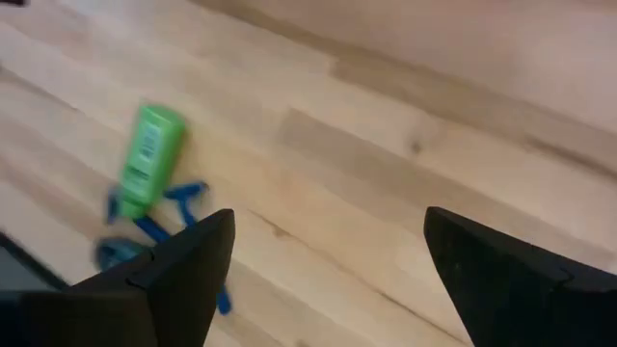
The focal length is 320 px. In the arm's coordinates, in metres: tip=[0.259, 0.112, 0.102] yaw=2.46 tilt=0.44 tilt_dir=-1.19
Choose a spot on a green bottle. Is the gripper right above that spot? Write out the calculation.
Green bottle: pixel (159, 126)
Spot straight below the gripper: (386, 177)
Error right in the picture ~ -0.171 m
Error up in the picture ~ 0.034 m
Picture right, in the arm's axes = (cos(yaw), sin(yaw)) = (cos(2.46), sin(2.46)) = (-0.777, 0.630)
Picture up, in the arm's axes = (-sin(yaw), cos(yaw)) = (-0.630, -0.777)
Move = error right * picture right + error up * picture up = -0.171 * (-0.777, 0.630) + 0.034 * (-0.630, -0.777) = (0.111, -0.134) m
Target = tip + move = (0.259, 0.112) + (0.111, -0.134) = (0.370, -0.022) m
Length of the move = sqrt(0.111**2 + (-0.134)**2) = 0.174 m
Lined up (within 0.02 m)? 0.174 >= 0.02, so no
